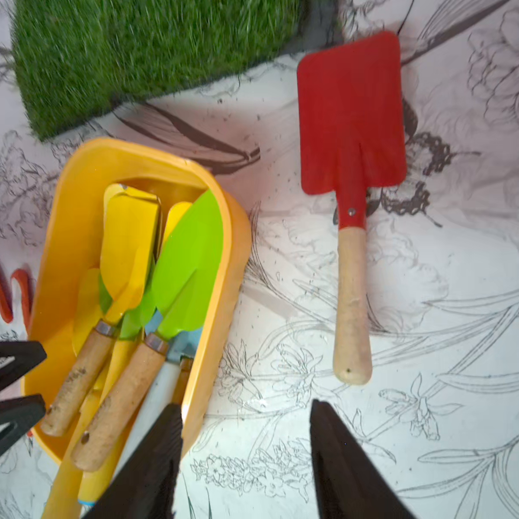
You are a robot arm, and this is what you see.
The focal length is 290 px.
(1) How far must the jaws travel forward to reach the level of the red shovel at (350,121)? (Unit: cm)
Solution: 15.1
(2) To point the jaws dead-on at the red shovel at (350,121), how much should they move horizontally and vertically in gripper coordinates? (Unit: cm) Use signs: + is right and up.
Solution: (6.8, 7.5)
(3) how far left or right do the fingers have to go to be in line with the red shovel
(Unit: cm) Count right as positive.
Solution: 6.8
